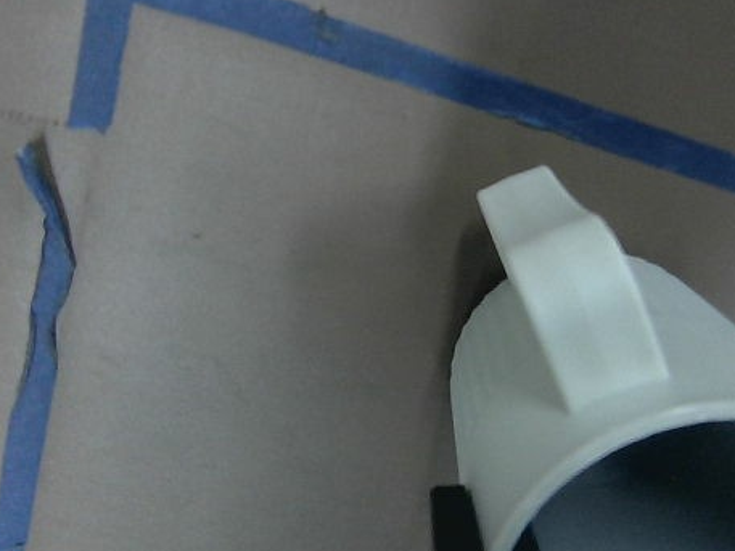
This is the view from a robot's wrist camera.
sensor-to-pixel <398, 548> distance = 24.8cm.
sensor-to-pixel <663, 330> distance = 14.5cm.
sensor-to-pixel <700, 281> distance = 21.7cm.
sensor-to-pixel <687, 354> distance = 13.4cm.
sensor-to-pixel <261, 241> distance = 20.4cm.
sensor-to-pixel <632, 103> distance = 19.5cm.
